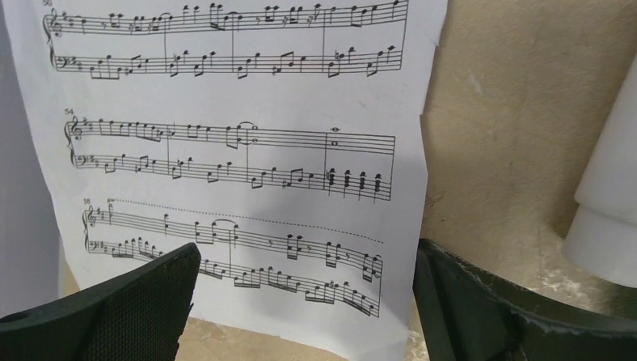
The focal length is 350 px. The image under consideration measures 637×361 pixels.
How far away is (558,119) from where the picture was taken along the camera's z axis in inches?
4.89

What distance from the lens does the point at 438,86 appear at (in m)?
0.136

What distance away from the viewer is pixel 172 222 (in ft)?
0.623

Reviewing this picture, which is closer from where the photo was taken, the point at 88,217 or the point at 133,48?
the point at 133,48

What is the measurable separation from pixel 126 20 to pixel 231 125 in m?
0.076

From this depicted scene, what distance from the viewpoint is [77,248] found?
22.1 centimetres

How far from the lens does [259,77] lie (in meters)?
0.159

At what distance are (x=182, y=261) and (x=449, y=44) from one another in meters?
0.130

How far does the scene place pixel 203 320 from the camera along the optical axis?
7.70 inches

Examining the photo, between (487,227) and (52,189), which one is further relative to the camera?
(52,189)

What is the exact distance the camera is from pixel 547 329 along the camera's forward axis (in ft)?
0.201

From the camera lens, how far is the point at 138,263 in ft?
0.669

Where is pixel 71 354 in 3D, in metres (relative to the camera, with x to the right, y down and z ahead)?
(-0.051, 0.036, 0.072)

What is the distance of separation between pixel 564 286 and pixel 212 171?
16.3cm

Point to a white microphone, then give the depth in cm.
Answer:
(626, 193), 10.1 cm

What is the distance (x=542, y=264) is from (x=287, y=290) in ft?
0.372

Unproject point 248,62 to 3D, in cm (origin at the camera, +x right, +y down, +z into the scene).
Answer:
(-3.2, -5.3, 15.9)

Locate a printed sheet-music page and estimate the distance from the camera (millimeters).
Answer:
[238,152], 169 millimeters

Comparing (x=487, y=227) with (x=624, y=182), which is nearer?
(x=624, y=182)
